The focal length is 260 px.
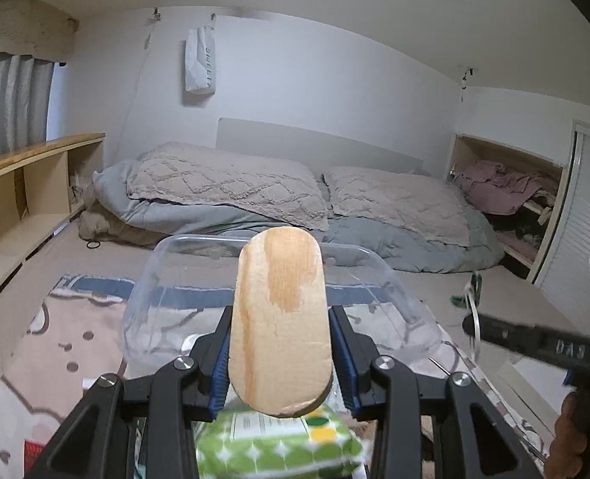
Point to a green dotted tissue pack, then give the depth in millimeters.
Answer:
(274,445), 183 millimeters

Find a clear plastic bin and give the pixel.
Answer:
[184, 299]

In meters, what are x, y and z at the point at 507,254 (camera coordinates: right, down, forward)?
(1.137, 0.070, 1.065)

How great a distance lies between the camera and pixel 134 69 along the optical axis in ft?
2.709

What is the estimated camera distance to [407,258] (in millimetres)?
928

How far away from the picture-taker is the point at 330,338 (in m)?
0.100

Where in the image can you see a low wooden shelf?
[5, 211]

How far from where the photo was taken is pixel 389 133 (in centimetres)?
127.7

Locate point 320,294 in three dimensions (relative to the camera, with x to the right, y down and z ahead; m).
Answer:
(0.011, 0.022, 0.105)

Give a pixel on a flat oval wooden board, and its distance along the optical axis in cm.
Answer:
(280,321), 9.7 cm

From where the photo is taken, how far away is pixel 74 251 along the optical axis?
23.02 inches

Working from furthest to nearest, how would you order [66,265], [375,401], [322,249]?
[66,265] > [322,249] > [375,401]

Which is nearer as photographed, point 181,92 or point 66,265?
point 66,265

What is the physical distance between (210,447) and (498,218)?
1599 mm

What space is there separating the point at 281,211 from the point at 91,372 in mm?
680

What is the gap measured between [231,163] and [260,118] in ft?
1.142

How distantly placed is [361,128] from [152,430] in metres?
1.389

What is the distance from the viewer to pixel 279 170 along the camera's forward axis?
0.918m

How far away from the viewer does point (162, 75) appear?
34.84 inches

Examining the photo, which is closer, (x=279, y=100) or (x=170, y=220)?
(x=170, y=220)

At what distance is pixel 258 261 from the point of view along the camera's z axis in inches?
4.53
